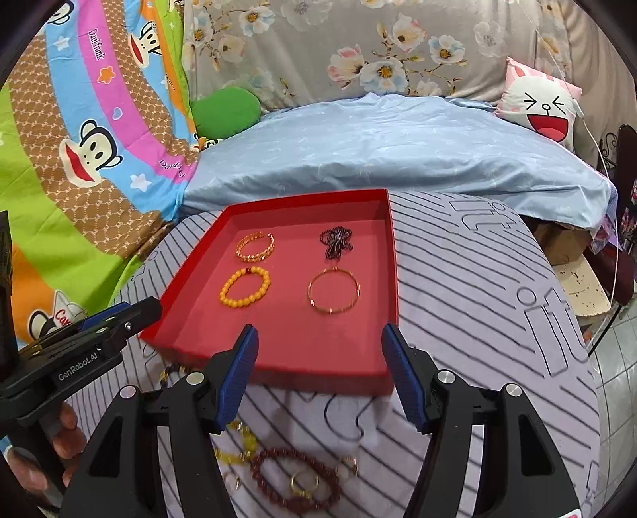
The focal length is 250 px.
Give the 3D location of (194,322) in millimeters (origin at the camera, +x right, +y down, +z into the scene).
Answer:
(-150, 65, 262)

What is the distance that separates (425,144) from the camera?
46.5 centimetres

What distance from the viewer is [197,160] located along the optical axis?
682 millimetres

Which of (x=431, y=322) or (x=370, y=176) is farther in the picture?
(x=370, y=176)

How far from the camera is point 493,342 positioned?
17.4 cm

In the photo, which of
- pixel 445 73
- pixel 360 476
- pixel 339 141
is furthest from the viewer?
pixel 445 73

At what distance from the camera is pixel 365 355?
0.20 metres

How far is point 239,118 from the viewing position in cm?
93.4

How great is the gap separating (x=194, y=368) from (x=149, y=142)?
709 millimetres

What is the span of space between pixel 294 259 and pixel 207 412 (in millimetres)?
252

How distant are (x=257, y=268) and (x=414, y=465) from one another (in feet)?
0.88

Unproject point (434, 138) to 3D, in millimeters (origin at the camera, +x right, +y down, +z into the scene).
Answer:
(276, -310, 488)

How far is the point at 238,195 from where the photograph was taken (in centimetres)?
51.1

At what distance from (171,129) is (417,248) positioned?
0.84 meters

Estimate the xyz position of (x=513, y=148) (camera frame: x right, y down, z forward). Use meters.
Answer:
(0.490, -0.304, 0.425)

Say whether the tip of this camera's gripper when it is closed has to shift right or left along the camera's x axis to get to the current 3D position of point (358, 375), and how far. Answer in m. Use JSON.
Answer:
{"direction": "right", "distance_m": 0.022}

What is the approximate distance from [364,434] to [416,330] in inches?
4.02

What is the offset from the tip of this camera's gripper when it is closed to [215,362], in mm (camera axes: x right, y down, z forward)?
(-42, 0, -44)

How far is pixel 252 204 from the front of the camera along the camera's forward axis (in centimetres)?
35.1

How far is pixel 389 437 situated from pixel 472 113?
1078 mm

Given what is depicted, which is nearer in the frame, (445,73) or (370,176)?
(370,176)

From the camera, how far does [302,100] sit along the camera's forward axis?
101.1 cm

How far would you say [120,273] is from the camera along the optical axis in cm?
38.6

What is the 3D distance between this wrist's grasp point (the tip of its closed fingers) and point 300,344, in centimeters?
9.9

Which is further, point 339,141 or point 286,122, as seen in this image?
point 286,122

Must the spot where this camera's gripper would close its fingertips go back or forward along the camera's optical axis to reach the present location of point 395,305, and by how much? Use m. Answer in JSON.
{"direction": "forward", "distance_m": 0.046}

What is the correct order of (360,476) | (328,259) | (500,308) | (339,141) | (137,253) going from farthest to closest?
(339,141)
(137,253)
(328,259)
(500,308)
(360,476)
